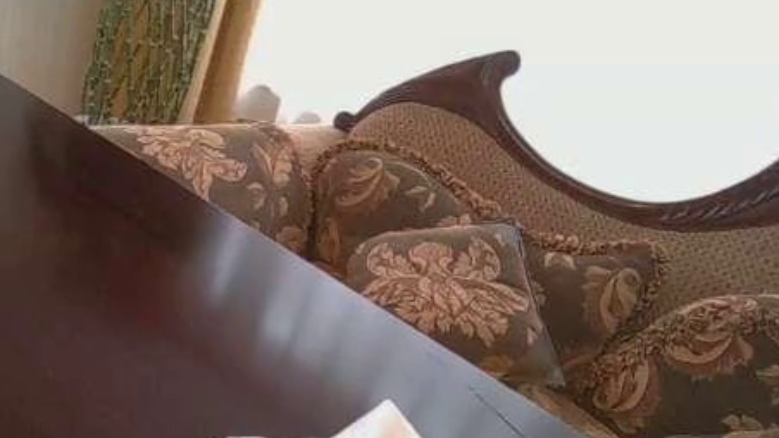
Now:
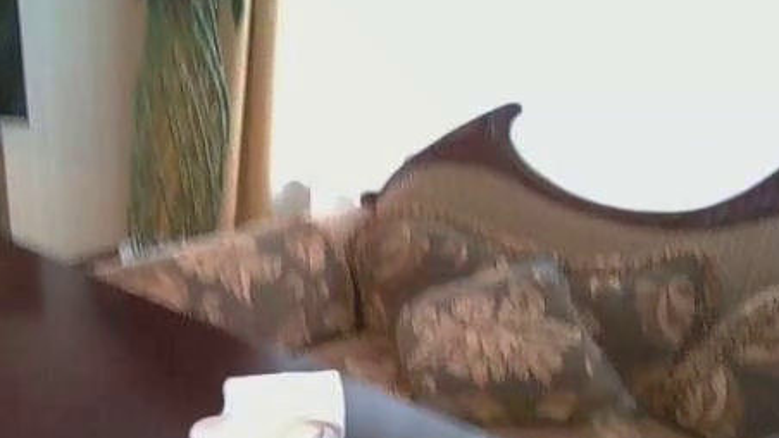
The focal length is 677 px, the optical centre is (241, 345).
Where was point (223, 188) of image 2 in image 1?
[191, 75]
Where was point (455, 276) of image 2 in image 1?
[418, 221]
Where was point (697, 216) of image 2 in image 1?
[657, 210]
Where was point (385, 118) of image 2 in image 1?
[372, 41]
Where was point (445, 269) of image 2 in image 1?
[408, 212]
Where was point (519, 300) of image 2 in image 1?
[476, 259]
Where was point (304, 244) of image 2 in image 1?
[271, 152]
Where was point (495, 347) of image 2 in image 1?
[445, 299]
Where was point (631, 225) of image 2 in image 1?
[595, 206]
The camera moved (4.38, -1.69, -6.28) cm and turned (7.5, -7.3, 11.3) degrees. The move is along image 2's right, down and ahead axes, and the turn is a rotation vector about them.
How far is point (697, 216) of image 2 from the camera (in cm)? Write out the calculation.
In image 1: (657, 210)
Lens distortion: small
Corrected for the turn = (657, 210) rotated by (-7.5, 7.3, -11.3) degrees = (743, 200)
Parallax in x = 743 - 697 = 46 px
Pixels from centre = 743 - 241 = 502 px
Depth = (focal length · move right - pixels from centre · move ahead) / parallax = (677 · 4.38 - 502 · (-6.28)) / 46 = (2965.26 - (-3152.56)) / 46 = 6117.82 / 46 = 133.0 cm
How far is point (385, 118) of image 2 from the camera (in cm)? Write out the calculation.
In image 1: (372, 41)
Lens distortion: small
Corrected for the turn = (372, 41) rotated by (-7.5, 7.3, -11.3) degrees = (402, 108)
Parallax in x = 402 - 385 = 17 px
Pixels from centre = 402 - 241 = 161 px
Depth = (focal length · move right - pixels from centre · move ahead) / parallax = (677 · 4.38 - 161 · (-6.28)) / 17 = (2965.26 - (-1011.08)) / 17 = 3976.34 / 17 = 233.9 cm
